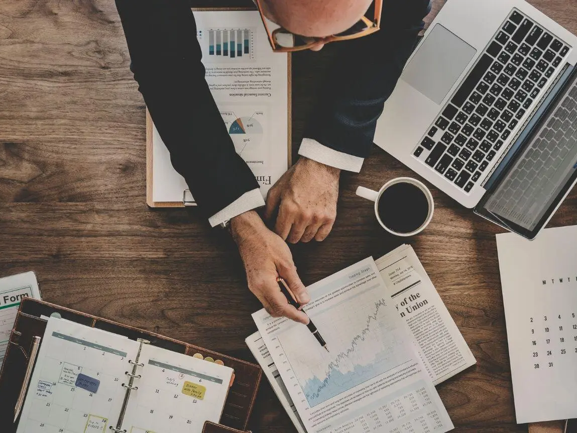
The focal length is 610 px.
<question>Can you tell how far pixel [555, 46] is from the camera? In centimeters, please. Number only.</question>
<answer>95.3</answer>
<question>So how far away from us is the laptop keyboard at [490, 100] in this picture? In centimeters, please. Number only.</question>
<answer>94.4</answer>
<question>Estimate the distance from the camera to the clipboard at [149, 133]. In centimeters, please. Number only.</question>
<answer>94.9</answer>
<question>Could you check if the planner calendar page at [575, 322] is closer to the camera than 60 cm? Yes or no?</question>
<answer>no</answer>
